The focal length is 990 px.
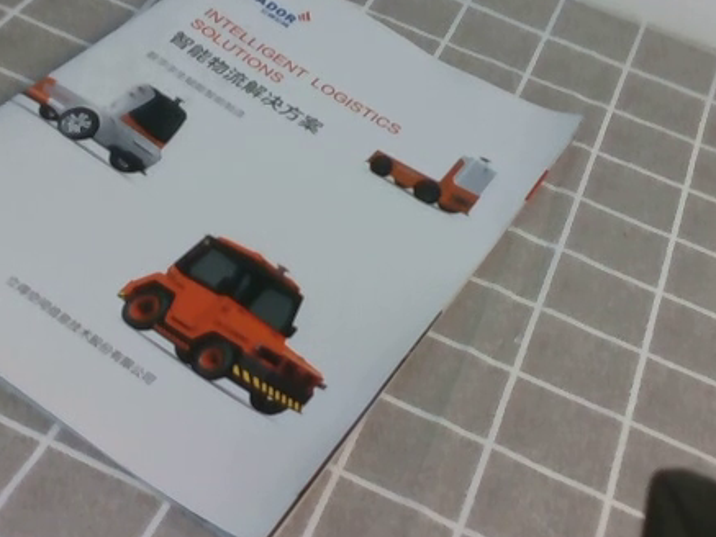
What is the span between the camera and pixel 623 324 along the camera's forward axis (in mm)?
435

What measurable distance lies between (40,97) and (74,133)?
0.03 meters

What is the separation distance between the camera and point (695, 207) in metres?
0.49

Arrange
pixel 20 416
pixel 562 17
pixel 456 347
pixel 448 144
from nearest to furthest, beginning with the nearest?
pixel 20 416
pixel 456 347
pixel 448 144
pixel 562 17

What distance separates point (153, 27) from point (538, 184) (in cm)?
20.4

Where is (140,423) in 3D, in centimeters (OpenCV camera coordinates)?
(-7.8, 5.5, 35.2)

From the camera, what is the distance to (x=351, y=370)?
38.6cm

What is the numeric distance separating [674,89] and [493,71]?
0.10 metres

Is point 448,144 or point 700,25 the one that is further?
point 700,25

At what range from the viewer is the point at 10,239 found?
1.282 ft

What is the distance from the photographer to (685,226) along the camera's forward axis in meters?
0.48

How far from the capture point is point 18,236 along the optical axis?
39.3 cm

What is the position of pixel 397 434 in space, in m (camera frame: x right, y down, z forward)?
(0.015, 0.063, 0.374)

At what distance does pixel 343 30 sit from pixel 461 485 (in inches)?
10.40

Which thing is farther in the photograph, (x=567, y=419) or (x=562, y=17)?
(x=562, y=17)

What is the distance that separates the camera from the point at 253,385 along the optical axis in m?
0.37

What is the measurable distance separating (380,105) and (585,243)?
0.12m

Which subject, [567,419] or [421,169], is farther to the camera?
[421,169]

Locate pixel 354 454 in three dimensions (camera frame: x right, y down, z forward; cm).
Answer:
(-0.1, 6.8, 36.4)

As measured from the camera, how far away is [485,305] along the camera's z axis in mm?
425

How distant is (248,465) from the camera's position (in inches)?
13.79

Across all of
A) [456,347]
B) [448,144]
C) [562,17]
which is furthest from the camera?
[562,17]

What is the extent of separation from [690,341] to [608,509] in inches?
3.94
